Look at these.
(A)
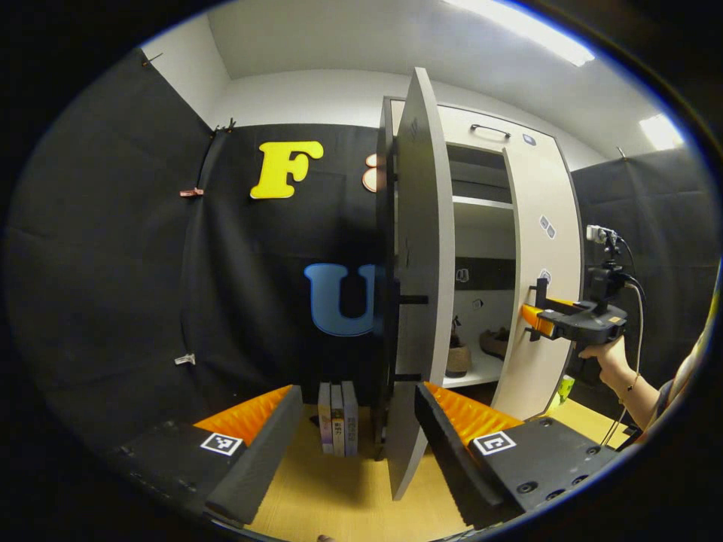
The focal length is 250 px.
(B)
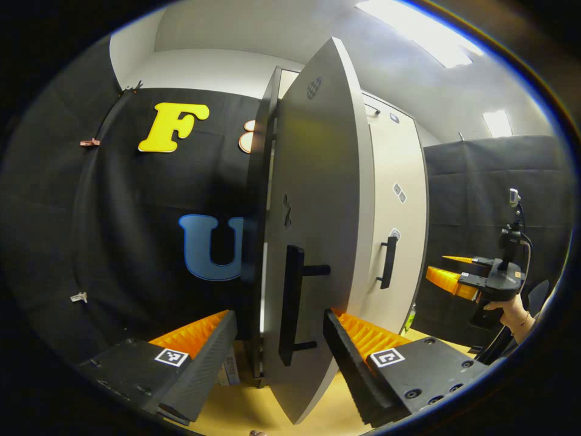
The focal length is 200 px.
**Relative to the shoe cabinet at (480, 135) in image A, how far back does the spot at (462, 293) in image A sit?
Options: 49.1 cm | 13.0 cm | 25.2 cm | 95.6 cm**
25.2 cm

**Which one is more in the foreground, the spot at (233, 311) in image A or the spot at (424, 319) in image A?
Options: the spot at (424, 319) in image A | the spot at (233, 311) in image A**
the spot at (424, 319) in image A

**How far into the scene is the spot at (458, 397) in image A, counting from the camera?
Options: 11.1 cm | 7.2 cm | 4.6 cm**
11.1 cm

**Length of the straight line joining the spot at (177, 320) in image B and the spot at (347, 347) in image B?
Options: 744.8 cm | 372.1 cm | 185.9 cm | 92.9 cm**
92.9 cm

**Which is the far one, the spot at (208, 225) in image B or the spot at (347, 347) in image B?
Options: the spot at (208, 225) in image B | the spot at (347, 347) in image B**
the spot at (208, 225) in image B

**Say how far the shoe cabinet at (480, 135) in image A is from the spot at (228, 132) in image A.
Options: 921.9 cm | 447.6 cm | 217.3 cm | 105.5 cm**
105.5 cm

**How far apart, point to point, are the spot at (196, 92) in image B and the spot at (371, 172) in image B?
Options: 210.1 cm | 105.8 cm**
105.8 cm

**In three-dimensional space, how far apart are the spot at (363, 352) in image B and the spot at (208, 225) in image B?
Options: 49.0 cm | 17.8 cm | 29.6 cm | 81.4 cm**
81.4 cm

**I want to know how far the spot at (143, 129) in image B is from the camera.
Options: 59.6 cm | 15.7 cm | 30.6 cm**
59.6 cm

